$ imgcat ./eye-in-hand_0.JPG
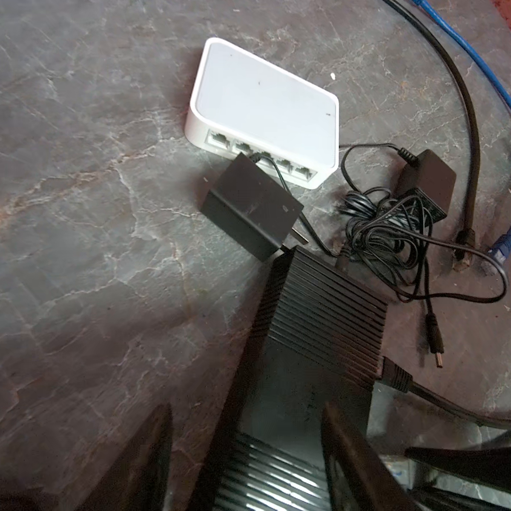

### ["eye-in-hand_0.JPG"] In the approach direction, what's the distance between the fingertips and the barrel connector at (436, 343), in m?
0.090 meters

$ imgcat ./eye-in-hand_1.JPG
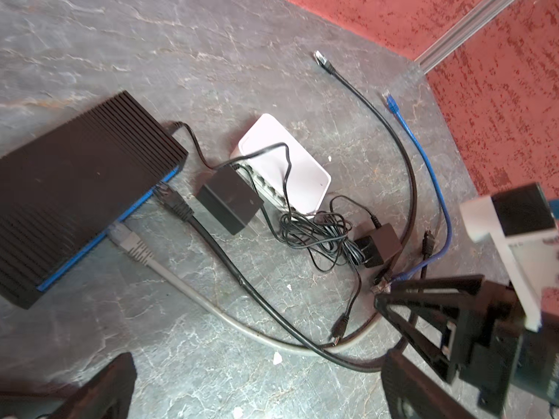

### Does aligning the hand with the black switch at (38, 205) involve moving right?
no

